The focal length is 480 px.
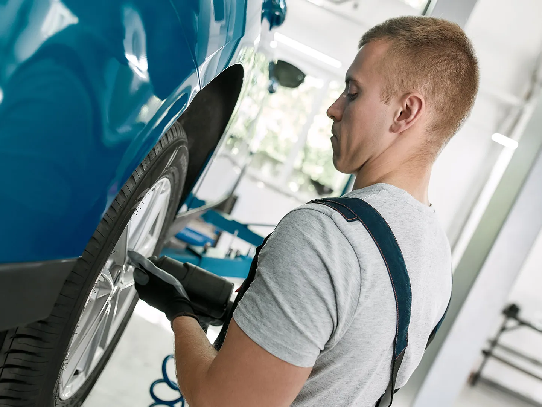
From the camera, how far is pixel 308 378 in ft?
2.94

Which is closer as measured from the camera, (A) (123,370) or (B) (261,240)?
(A) (123,370)

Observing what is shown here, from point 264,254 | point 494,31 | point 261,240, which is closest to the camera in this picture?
point 264,254

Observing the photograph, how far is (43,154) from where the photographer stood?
0.66 m

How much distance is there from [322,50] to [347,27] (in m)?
0.57

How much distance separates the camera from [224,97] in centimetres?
139

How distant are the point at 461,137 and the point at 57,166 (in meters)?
8.86

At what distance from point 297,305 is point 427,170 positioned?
449 millimetres

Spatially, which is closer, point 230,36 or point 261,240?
point 230,36

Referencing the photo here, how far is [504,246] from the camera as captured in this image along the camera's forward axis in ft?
9.02

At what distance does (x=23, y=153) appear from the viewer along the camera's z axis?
0.63m

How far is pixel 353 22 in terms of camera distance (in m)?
8.31

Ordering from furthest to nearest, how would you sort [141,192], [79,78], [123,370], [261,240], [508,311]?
[508,311] → [261,240] → [123,370] → [141,192] → [79,78]

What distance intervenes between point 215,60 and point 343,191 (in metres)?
2.82

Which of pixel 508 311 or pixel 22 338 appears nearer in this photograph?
pixel 22 338

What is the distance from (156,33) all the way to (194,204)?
3.56 feet

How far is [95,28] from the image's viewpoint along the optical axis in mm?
660

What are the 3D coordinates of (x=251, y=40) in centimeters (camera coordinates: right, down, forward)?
(-5, -42, 124)

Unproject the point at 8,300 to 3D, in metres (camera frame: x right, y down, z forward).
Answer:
(-0.38, 0.14, 0.69)

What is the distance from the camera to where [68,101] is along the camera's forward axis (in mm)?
659

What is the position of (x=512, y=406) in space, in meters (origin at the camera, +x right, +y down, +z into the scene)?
(2.68, 2.25, 5.42)

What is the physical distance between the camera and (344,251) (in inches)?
29.8

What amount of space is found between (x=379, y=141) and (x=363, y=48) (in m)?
0.22
